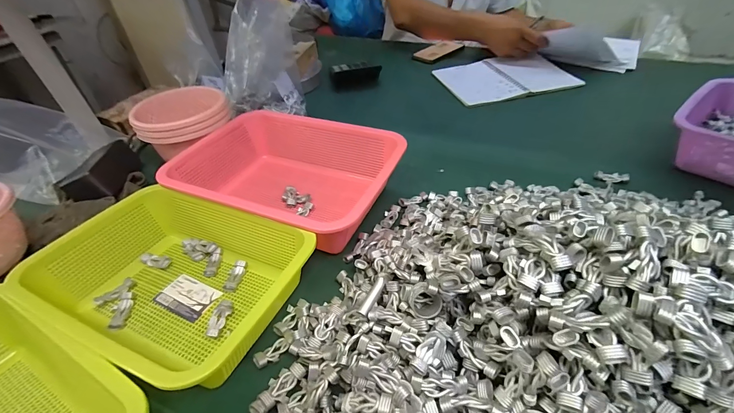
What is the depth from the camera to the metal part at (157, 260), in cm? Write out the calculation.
Opposite edges: (140, 258), (170, 263)
Physical size parallel to the image plane ≈ 4.0 cm
Apparent size = sqrt((170 - 140)^2 + (263 - 258)^2) = 30 px
Focal length ≈ 340 px
Depth = focal length * physical size / apparent size = 340 * 4.0 / 30 = 45.3 cm
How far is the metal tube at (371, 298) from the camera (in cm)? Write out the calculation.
Opposite edges: (384, 277), (362, 315)
Physical size parallel to the image plane ≈ 4.3 cm
Apparent size = sqrt((384 - 362)^2 + (315 - 277)^2) = 44 px
Depth = focal length * physical size / apparent size = 340 * 4.3 / 44 = 33.2 cm
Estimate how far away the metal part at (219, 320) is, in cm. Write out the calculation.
Opposite edges: (229, 300), (208, 337)
Physical size parallel to the image plane ≈ 4.5 cm
Apparent size = sqrt((229 - 208)^2 + (337 - 300)^2) = 43 px
Depth = focal length * physical size / apparent size = 340 * 4.5 / 43 = 35.6 cm
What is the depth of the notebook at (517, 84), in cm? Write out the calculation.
Opposite edges: (432, 71), (585, 83)
Physical size parallel to the image plane ≈ 36.0 cm
Apparent size = sqrt((585 - 432)^2 + (83 - 71)^2) = 153 px
Depth = focal length * physical size / apparent size = 340 * 36.0 / 153 = 80.0 cm
